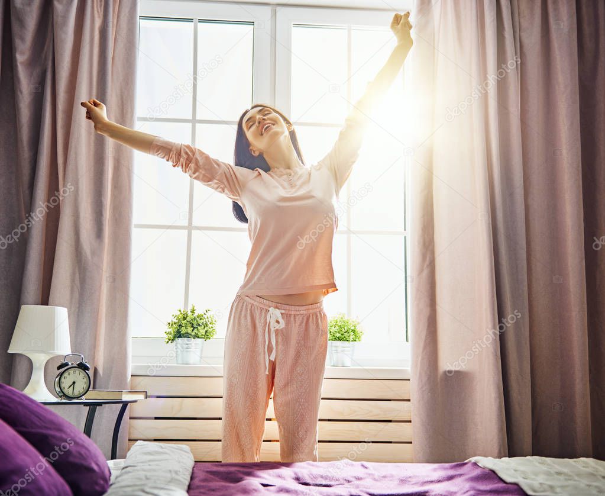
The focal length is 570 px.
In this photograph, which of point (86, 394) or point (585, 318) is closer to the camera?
point (86, 394)

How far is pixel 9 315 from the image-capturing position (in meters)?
2.29

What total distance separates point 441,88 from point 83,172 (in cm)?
157

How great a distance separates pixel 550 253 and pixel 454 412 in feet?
2.65

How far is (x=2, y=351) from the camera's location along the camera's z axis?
7.41 feet

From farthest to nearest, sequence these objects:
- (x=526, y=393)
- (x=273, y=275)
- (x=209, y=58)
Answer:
(x=209, y=58), (x=526, y=393), (x=273, y=275)

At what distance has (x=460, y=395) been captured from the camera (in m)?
2.33

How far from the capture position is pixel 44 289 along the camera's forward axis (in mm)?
2316

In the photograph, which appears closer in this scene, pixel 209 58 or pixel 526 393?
pixel 526 393

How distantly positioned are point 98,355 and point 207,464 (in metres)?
1.08

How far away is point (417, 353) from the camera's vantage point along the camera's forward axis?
2.34m

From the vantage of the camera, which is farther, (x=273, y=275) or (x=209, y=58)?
(x=209, y=58)

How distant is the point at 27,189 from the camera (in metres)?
2.36

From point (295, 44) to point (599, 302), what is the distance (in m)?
1.83

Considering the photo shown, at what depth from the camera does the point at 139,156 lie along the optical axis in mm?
2633

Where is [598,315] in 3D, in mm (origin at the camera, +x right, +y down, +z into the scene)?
(1290, 293, 2475)

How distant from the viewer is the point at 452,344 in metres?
2.34

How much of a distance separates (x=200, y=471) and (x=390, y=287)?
1.59 metres

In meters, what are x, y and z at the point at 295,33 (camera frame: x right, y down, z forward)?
(-0.03, -1.05, 2.77)

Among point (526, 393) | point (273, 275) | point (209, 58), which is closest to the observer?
point (273, 275)

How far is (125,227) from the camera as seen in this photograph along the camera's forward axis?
7.68ft

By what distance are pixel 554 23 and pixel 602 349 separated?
1.46m

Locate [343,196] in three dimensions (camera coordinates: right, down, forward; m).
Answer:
(0.19, -0.24, 2.68)
